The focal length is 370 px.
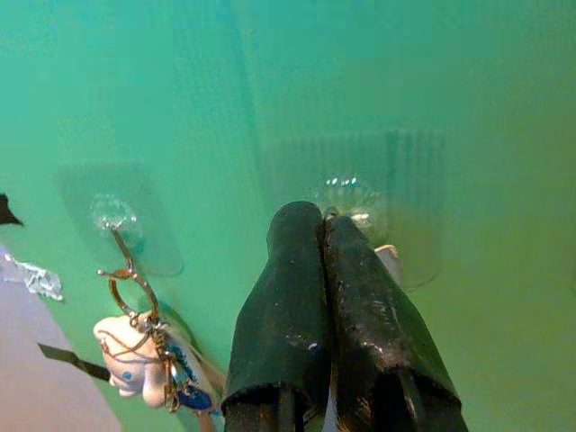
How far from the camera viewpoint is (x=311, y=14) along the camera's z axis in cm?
9.3

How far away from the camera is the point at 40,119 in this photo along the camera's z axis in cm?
14.3

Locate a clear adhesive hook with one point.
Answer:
(355, 203)

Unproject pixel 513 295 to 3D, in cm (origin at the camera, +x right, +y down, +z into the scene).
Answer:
(7.2, 2.6, 11.5)

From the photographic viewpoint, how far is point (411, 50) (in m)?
0.089

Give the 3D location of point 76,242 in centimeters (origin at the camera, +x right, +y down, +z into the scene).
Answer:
(-10.3, 1.4, 17.8)

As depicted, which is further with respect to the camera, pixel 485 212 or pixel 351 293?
pixel 485 212

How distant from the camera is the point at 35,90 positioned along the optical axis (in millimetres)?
137

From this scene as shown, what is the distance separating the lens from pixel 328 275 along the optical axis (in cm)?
7.4

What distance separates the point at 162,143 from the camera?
130mm

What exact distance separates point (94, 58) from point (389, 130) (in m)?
0.099

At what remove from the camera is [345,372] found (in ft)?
0.200

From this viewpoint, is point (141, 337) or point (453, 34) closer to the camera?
point (453, 34)

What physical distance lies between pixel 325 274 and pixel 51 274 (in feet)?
0.617

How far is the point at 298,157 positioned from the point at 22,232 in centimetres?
16.4

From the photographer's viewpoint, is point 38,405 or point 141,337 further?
point 38,405

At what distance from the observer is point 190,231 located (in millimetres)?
147

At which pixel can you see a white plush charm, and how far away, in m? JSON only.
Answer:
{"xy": [136, 355], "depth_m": 0.172}

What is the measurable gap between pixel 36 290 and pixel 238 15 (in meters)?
0.207
